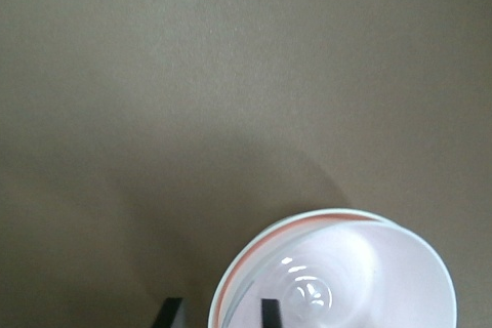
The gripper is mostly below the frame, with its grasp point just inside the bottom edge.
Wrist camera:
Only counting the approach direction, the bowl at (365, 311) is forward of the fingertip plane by 6.1 centimeters.
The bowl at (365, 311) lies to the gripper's right.
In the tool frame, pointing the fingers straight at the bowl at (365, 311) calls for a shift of 7.8 centimeters right and 2.3 centimeters down.
